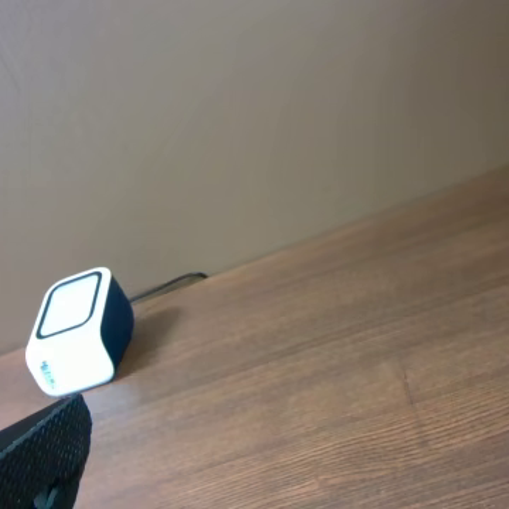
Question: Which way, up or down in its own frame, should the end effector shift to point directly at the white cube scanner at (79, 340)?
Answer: down

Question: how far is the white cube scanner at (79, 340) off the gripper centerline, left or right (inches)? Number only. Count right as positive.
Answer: -9.4

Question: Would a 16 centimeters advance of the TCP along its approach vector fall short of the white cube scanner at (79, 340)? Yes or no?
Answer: yes

